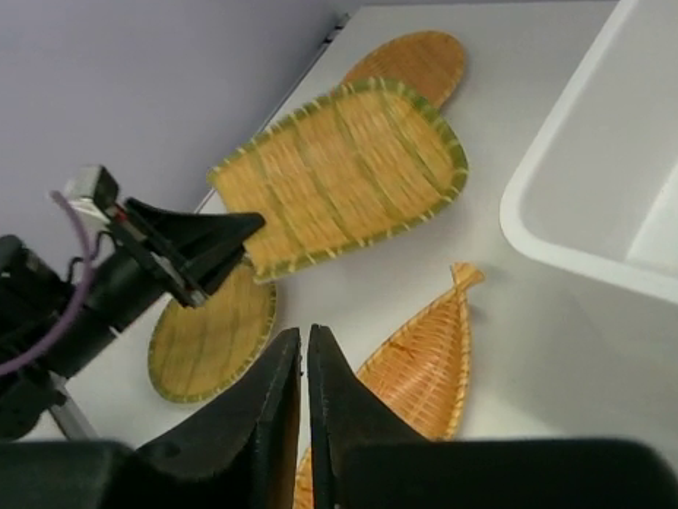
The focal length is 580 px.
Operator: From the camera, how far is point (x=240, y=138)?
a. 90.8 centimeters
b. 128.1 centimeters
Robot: a. 90.8 centimeters
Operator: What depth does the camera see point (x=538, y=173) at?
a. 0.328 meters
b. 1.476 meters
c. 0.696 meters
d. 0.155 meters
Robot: a. 0.328 meters
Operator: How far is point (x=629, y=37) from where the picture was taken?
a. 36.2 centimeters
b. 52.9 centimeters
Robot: a. 36.2 centimeters
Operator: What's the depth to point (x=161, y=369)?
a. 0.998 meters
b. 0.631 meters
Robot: b. 0.631 meters
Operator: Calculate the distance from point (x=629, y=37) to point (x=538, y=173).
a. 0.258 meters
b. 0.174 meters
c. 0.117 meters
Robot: c. 0.117 meters
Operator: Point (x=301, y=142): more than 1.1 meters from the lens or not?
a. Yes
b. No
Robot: b. No
